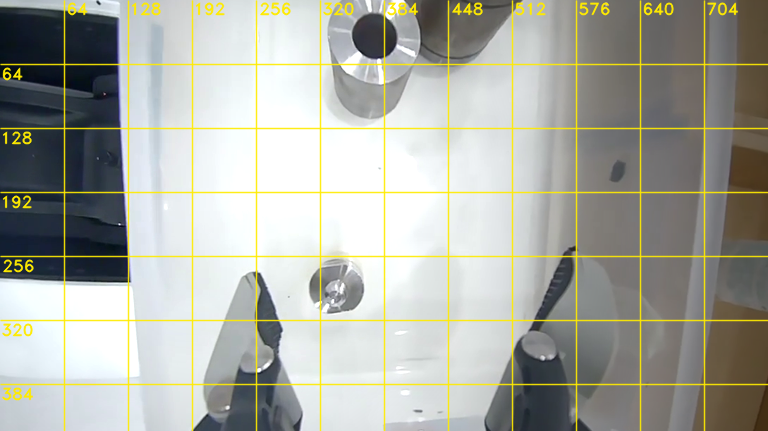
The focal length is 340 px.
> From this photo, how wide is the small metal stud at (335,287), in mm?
26mm.
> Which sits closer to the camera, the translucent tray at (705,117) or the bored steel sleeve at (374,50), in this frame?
The translucent tray.
